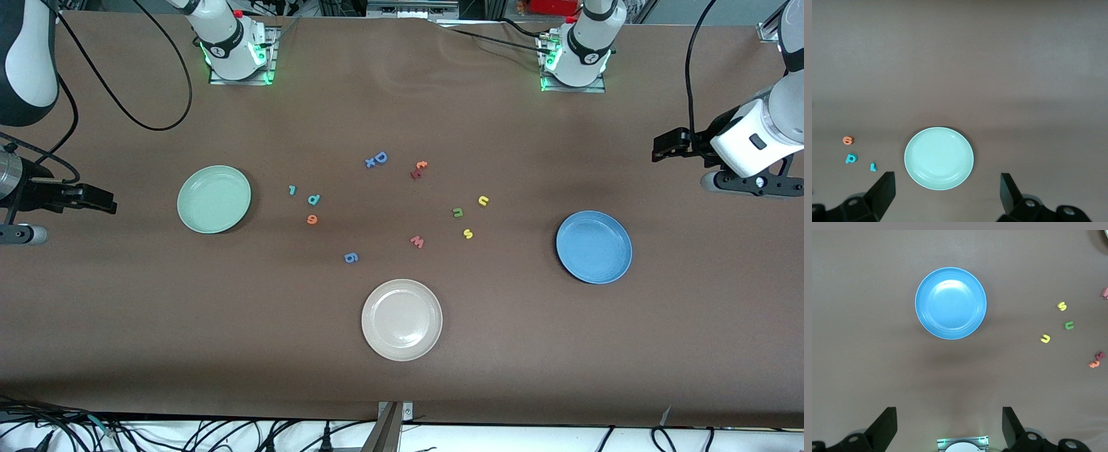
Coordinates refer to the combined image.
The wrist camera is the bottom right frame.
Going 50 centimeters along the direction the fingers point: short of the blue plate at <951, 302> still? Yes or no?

No

